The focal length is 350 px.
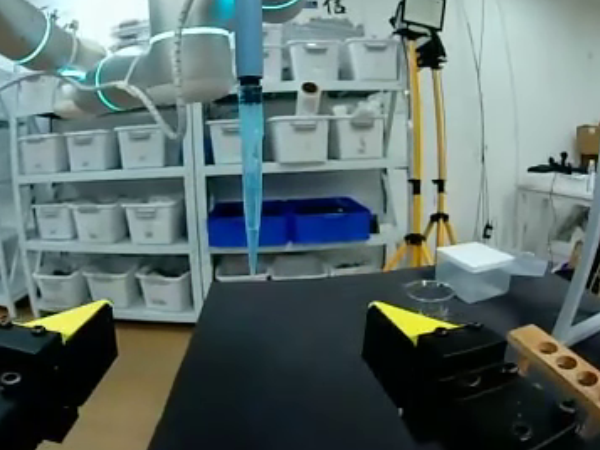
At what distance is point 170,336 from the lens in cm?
186.1

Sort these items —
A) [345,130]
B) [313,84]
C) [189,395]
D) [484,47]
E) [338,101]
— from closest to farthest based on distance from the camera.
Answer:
[189,395]
[313,84]
[345,130]
[338,101]
[484,47]

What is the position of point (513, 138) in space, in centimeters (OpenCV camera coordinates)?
(176.9, -62.7, 245.3)

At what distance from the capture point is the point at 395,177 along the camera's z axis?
2.349 m

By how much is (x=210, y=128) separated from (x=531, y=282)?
1.601m

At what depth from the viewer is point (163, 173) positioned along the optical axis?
1.734 meters

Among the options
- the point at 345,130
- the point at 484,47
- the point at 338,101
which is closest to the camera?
the point at 345,130

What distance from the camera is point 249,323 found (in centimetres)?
53.4

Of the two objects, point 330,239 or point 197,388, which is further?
point 330,239

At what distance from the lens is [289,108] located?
6.931 ft

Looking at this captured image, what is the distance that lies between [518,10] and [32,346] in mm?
3541

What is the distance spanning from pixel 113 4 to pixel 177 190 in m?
1.502

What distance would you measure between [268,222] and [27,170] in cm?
150.1

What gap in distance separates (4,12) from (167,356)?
170.5 cm

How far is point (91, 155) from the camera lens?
1723 mm

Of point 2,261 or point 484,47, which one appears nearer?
point 2,261

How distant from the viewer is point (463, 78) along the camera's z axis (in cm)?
232.1

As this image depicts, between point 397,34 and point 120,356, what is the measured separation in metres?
2.221

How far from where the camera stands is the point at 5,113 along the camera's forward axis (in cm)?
165.7

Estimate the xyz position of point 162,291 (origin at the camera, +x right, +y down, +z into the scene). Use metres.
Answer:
(-0.763, 0.391, 1.877)

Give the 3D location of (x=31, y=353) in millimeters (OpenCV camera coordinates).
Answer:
(-59, 32, 60)

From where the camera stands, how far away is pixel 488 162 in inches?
96.60

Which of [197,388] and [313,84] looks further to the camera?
[313,84]
